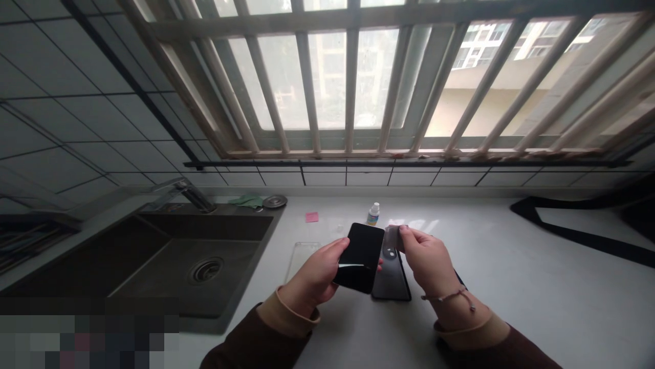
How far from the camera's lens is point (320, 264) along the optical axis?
0.263 m

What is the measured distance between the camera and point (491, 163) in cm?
50.2

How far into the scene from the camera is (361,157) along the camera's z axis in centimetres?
51.9

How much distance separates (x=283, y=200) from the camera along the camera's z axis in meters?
0.609

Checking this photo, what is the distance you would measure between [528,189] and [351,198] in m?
0.594

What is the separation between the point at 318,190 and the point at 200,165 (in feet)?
1.355

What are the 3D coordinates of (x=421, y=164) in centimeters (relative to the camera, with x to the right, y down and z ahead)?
(28.0, -8.8, 51.8)

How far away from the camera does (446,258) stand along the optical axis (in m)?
0.282

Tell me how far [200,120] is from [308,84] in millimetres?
323

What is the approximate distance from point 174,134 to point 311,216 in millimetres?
517

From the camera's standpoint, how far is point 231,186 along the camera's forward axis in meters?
0.619

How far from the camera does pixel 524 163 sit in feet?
1.621

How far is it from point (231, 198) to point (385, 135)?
602mm

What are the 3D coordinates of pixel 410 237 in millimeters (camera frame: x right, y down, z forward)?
(150, 133, 315)

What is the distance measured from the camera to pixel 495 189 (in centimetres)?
56.4

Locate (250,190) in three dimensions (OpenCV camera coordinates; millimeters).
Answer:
(-313, 25, 624)

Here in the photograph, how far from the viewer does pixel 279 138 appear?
1.620 feet

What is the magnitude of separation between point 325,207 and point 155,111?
596 millimetres
